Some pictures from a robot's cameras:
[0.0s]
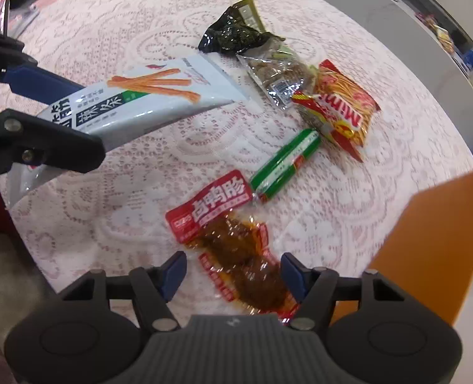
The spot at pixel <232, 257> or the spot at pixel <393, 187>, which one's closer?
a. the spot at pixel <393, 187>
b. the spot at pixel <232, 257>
b. the spot at pixel <232, 257>
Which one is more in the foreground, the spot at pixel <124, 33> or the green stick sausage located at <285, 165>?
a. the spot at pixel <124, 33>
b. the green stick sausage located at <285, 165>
b. the green stick sausage located at <285, 165>
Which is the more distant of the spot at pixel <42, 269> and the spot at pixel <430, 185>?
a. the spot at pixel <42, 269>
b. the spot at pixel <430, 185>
b. the spot at pixel <430, 185>
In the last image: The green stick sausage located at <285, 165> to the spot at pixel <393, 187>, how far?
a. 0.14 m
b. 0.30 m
a. 0.14 m
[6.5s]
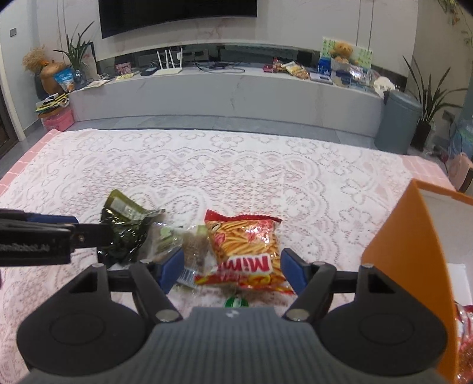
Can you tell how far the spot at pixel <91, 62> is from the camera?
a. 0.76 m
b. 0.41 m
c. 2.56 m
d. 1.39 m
d. 1.39 m
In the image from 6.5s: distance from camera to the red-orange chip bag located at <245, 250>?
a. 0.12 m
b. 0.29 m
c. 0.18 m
c. 0.18 m
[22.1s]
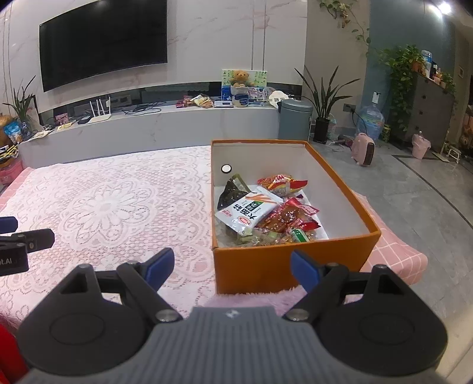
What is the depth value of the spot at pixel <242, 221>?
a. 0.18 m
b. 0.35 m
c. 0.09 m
b. 0.35 m
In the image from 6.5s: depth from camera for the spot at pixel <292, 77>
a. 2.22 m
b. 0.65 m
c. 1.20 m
c. 1.20 m
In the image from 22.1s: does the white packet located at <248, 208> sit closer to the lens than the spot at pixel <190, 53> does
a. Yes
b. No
a. Yes
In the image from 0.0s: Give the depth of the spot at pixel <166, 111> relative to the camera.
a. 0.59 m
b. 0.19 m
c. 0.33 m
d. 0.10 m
d. 0.10 m
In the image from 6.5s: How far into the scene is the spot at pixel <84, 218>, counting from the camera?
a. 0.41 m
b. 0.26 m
b. 0.26 m
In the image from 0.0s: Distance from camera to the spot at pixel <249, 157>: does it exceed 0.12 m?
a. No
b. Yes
b. Yes
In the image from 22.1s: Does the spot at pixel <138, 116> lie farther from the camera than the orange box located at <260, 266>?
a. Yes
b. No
a. Yes
